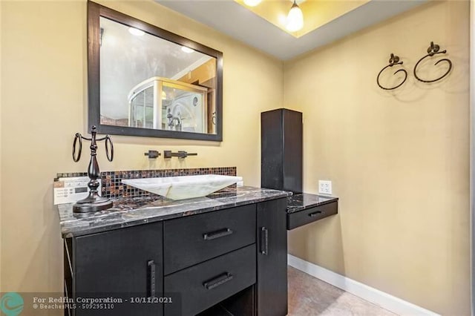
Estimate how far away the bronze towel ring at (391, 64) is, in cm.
169.1
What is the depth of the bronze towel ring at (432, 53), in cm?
150.6
